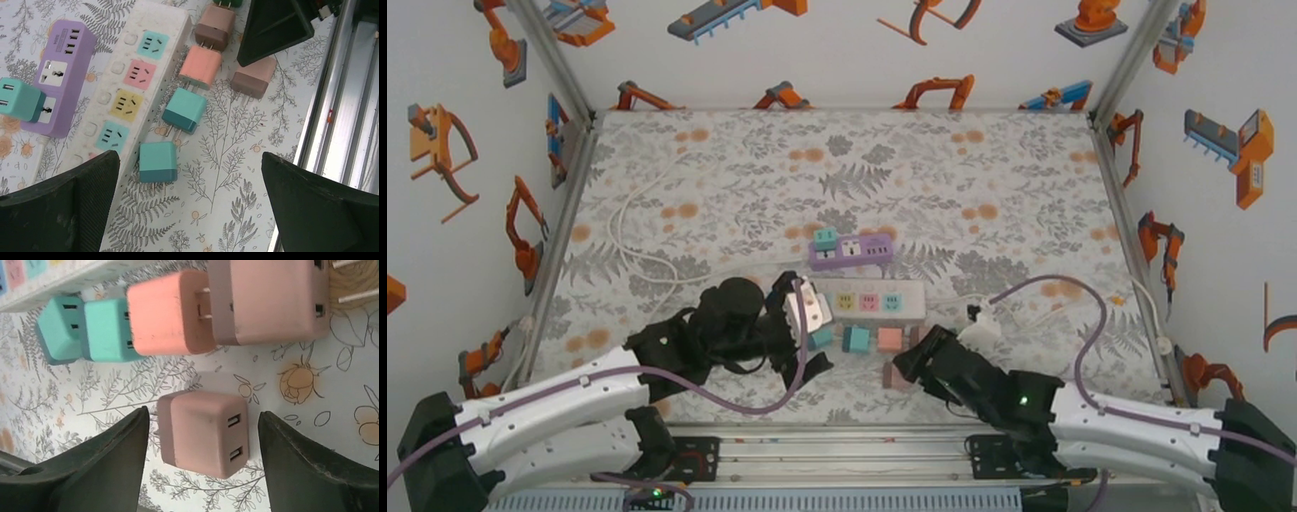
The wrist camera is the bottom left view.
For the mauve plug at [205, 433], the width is 49 millimeters.
